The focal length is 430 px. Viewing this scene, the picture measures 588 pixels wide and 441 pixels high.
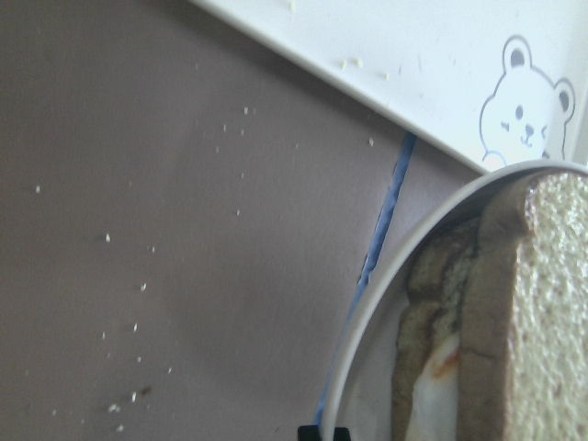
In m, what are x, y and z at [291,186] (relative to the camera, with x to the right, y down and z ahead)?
(-0.001, -0.020, 0.227)

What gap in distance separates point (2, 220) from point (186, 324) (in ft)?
0.292

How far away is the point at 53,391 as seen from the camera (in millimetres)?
182

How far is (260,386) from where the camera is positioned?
0.723ft

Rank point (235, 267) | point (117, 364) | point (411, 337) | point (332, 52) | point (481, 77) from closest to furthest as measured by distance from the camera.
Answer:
point (411, 337) < point (117, 364) < point (235, 267) < point (332, 52) < point (481, 77)

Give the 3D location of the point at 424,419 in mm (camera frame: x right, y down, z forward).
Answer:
(45, 69, 149)

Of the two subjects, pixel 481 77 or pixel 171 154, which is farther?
pixel 481 77

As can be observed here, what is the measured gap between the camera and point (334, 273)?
23.8 cm

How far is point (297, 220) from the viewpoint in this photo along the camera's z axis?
0.228m

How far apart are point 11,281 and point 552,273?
206mm

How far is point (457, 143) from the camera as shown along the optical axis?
27.6 centimetres

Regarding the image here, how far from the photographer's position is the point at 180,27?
201 mm

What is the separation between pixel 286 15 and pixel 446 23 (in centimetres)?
11.3

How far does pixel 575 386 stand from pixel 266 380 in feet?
0.449

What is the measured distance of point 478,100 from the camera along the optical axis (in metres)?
0.282

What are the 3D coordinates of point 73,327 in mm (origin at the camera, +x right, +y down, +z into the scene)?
(-96, 45, 184)

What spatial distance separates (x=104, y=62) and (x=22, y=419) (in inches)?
6.14

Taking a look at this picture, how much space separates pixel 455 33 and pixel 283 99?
132 mm

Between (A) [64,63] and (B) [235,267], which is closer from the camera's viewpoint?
(A) [64,63]

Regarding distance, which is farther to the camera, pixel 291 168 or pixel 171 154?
pixel 291 168

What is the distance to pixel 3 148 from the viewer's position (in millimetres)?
173

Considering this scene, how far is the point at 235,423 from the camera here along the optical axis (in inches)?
8.48

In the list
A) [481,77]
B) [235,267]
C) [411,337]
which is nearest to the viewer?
[411,337]
